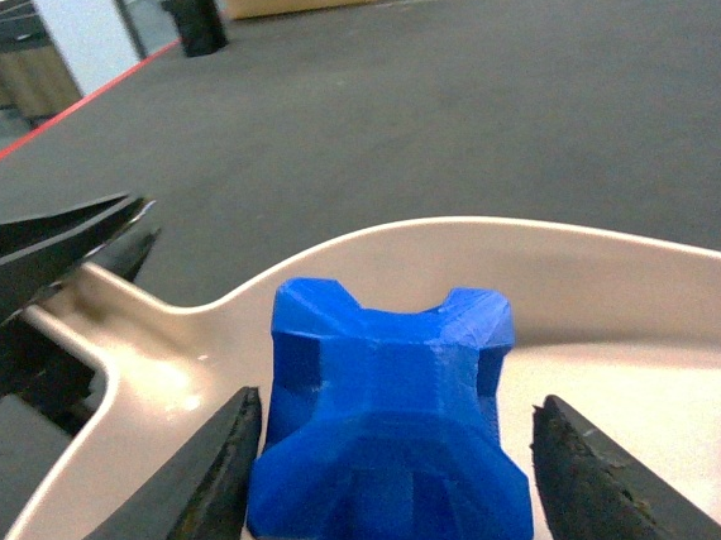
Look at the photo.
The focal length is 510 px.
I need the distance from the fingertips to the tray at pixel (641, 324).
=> 5.2 inches
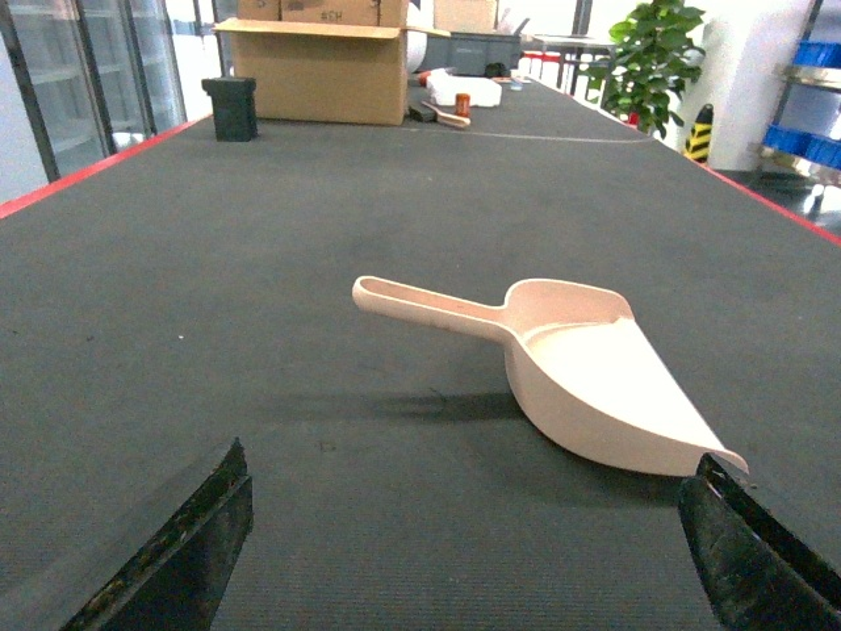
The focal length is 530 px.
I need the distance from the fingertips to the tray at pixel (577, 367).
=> 15.8 inches
